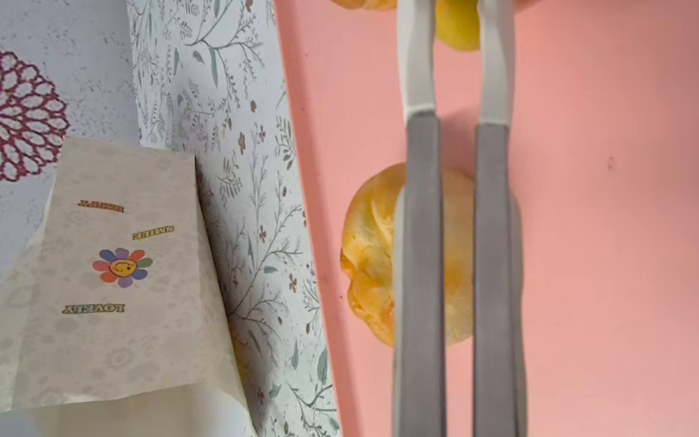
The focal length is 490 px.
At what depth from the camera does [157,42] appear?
679 millimetres

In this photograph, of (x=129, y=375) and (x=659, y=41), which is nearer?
(x=659, y=41)

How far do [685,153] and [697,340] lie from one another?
2.11 inches

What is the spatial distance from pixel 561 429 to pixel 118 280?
382mm

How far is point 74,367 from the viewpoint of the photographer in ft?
1.29

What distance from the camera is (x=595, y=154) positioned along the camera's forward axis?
0.16 m

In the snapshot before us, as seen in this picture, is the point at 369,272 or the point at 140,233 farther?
the point at 140,233

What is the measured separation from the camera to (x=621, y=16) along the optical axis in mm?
148

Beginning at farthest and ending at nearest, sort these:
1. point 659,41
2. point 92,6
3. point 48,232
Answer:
point 92,6 → point 48,232 → point 659,41

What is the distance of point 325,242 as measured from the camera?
324 mm

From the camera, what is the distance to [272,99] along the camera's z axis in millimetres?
401

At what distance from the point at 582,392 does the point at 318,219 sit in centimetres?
20.0

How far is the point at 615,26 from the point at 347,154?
0.18m

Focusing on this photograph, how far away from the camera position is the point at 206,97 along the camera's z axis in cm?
53.2

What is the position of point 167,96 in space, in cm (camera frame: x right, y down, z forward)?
(-20.1, -13.1, 65.7)

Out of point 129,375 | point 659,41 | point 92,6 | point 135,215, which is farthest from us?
point 92,6

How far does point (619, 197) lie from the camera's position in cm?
15.0

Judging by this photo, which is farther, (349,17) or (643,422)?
(349,17)

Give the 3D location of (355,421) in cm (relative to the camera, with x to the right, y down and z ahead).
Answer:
(0.6, 11.8, 30.4)

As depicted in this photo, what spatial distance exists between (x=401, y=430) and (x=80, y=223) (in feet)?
1.54

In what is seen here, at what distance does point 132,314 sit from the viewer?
1.416ft

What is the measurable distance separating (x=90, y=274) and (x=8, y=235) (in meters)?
0.41

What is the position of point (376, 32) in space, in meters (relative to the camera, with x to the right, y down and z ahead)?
(0.017, -0.091, 0.271)
